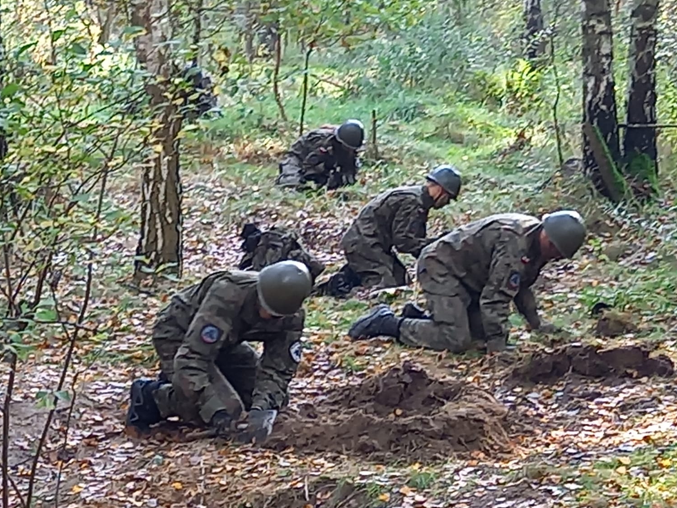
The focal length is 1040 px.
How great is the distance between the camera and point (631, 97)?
40.8ft

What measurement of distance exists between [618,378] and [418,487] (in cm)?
252

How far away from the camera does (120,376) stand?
8242 millimetres

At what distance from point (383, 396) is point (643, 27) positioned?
22.7 ft

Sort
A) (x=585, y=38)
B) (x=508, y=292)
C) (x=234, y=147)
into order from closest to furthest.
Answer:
(x=508, y=292), (x=585, y=38), (x=234, y=147)

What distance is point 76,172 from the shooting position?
15.4 ft

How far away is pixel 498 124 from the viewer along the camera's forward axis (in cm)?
1842

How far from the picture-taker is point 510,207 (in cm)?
1291

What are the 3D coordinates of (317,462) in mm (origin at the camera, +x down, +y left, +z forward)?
(1245, 129, 6244)

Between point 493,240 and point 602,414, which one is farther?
point 493,240

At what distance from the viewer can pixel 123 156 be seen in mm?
4984

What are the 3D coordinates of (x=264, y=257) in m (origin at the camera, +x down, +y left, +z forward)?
(0.03, 0.68, 9.50)

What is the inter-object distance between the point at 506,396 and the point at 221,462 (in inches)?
88.4

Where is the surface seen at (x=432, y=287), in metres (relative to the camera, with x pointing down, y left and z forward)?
(0.29, -0.79, 8.80)

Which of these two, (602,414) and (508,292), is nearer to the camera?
(602,414)

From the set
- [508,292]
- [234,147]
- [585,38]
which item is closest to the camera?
[508,292]

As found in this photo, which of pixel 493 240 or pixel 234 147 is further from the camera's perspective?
pixel 234 147

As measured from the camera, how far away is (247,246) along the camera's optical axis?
9.76 m

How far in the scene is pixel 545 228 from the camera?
7.95m

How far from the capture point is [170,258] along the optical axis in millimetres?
10605

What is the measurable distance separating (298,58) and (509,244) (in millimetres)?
16757

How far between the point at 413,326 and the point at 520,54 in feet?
45.0

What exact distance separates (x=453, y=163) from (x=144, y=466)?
1055cm
